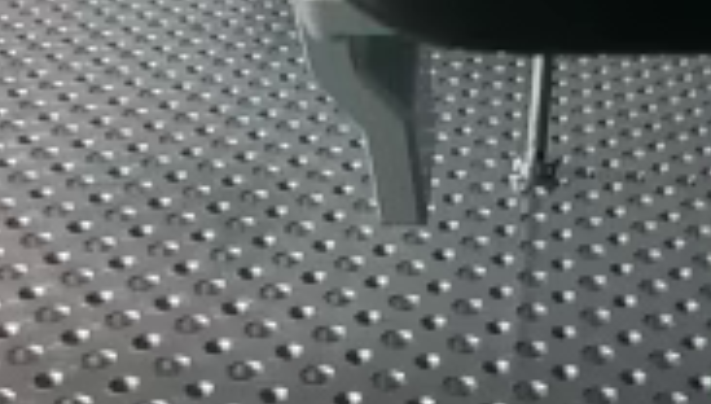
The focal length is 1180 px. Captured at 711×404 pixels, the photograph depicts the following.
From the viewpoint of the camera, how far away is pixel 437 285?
0.381 m

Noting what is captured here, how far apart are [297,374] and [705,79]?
28.9 centimetres

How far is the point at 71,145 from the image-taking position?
0.462 m

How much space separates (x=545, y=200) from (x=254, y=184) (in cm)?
10.6

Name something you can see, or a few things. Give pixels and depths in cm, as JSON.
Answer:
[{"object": "thin post", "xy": [538, 122], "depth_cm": 43.8}]

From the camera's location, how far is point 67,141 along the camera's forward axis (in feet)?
1.528

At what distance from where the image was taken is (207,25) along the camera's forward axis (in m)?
0.582

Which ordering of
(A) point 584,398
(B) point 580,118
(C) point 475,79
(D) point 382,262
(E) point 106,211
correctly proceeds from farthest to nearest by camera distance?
(C) point 475,79
(B) point 580,118
(E) point 106,211
(D) point 382,262
(A) point 584,398

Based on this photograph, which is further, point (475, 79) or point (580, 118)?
point (475, 79)

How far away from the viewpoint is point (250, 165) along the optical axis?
0.451m

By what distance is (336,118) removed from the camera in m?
0.492

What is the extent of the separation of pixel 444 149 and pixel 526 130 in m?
0.041

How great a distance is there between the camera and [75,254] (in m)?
0.394

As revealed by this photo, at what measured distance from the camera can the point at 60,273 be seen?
38.3 cm

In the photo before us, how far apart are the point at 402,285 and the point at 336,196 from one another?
6.3cm

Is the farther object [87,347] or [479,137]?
[479,137]

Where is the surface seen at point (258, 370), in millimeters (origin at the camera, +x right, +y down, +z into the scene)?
(-27, 47, 343)

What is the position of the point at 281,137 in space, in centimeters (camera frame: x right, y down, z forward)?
(-2.8, -2.5, 47.2)
